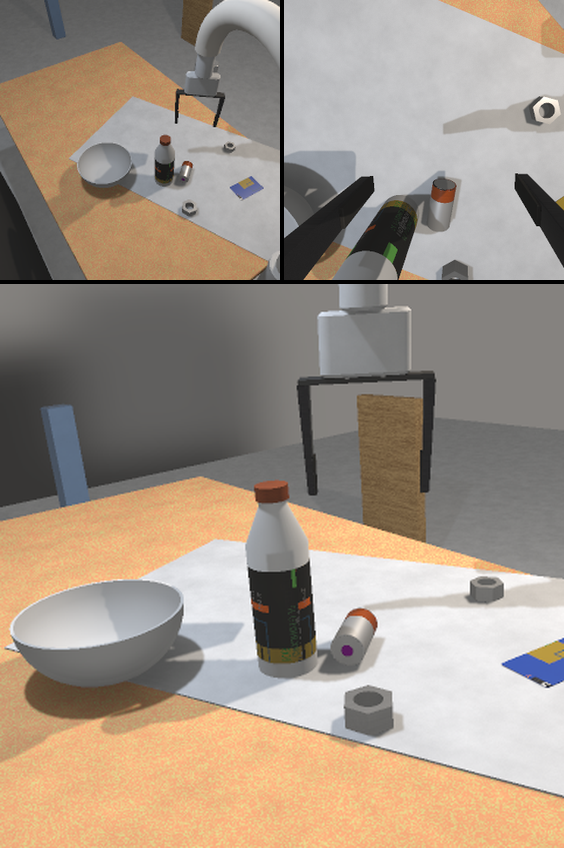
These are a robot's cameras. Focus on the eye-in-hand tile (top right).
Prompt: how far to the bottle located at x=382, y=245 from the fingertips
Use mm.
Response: 117 mm

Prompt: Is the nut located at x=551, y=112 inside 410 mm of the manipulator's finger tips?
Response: yes

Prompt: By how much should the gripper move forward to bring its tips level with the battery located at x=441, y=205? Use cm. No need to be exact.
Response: 10 cm

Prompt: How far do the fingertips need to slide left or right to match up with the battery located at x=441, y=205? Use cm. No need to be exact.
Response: left by 1 cm

